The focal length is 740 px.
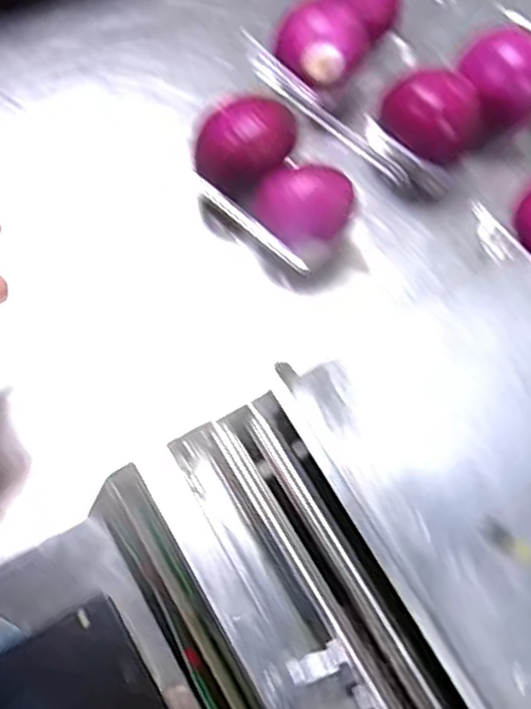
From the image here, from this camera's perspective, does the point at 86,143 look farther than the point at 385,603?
Yes

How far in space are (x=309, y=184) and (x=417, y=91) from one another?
4.75 inches

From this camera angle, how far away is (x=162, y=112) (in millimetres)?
704

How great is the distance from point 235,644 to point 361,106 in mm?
484

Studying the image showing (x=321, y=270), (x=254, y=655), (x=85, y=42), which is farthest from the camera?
(x=85, y=42)

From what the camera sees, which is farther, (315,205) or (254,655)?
(315,205)

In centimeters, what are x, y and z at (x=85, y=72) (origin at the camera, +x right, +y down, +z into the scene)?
(-16.9, -26.4, 70.1)

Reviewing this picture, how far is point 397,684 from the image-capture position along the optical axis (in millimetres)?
360

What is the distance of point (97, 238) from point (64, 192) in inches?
2.15

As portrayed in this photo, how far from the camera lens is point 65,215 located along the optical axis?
0.65 meters

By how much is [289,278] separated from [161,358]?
12.9cm

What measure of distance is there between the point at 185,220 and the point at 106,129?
120 mm

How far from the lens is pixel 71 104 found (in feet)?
2.27

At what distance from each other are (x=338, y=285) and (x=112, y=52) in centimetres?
31.7

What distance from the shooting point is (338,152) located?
655 mm

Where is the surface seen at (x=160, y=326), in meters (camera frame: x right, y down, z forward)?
(-0.090, -0.024, 0.628)

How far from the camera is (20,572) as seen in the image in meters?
0.41

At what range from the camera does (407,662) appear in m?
0.36

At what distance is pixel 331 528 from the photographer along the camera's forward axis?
38.8 cm

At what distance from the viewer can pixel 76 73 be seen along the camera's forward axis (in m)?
0.70

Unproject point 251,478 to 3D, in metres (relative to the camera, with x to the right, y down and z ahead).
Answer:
(-0.008, 0.067, 0.393)

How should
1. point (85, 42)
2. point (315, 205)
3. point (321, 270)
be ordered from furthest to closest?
point (85, 42)
point (321, 270)
point (315, 205)
